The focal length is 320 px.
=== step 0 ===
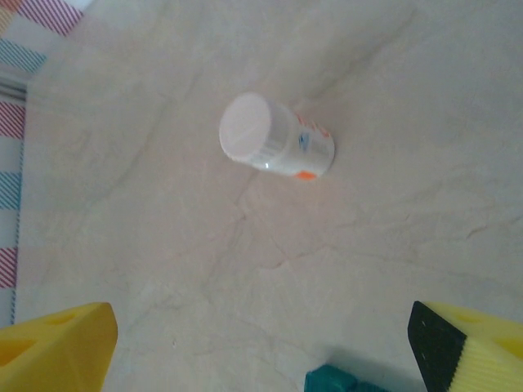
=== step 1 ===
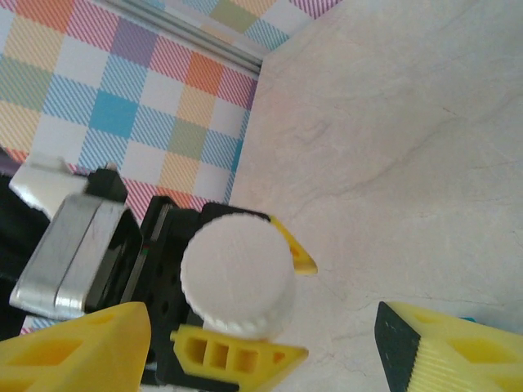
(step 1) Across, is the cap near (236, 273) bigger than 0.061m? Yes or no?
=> no
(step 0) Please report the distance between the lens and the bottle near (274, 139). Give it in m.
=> 0.184m
